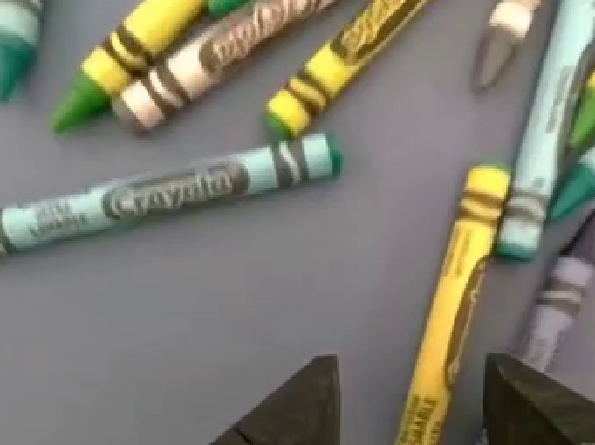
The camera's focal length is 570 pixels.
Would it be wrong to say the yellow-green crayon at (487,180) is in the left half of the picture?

yes

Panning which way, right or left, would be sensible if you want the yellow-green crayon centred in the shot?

right

